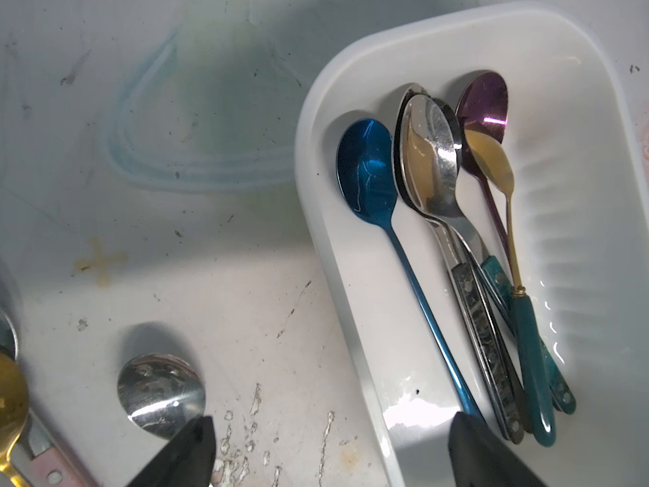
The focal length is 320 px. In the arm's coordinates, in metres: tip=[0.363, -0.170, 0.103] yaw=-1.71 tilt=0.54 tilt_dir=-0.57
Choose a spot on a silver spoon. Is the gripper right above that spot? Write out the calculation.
Silver spoon: at (160, 388)
Spot straight below the gripper: (295, 328)
Gap right in the picture: about -0.064 m
Gap up in the picture: about -0.016 m
Picture right, in the arm's axes = (cos(yaw), sin(yaw)) = (cos(-1.71), sin(-1.71)) = (-0.139, -0.990)
Picture up, in the arm's axes = (-sin(yaw), cos(yaw)) = (0.990, -0.139)
Move = gap right * picture right + gap up * picture up = -0.064 * (-0.139, -0.990) + (-0.016) * (0.990, -0.139) = (-0.007, 0.066) m
Target = tip + move = (0.363, -0.170) + (-0.007, 0.066) = (0.356, -0.104) m
Distance to move = sqrt((-0.007)^2 + 0.066^2) = 0.066 m
Lined up (within 0.02 m)? 0.066 >= 0.02, so no
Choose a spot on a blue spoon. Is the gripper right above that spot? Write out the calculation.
Blue spoon: at (363, 157)
Spot straight below the gripper: (295, 328)
Gap right in the picture: about 0.031 m
Gap up in the picture: about 0.086 m
Picture right, in the arm's axes = (cos(yaw), sin(yaw)) = (cos(-1.71), sin(-1.71)) = (-0.139, -0.990)
Picture up, in the arm's axes = (-sin(yaw), cos(yaw)) = (0.990, -0.139)
Move = gap right * picture right + gap up * picture up = 0.031 * (-0.139, -0.990) + 0.086 * (0.990, -0.139) = (0.081, -0.043) m
Target = tip + move = (0.363, -0.170) + (0.081, -0.043) = (0.444, -0.213) m
Distance to move = sqrt(0.081^2 + (-0.043)^2) = 0.092 m
Lined up (within 0.02 m)? 0.092 >= 0.02, so no
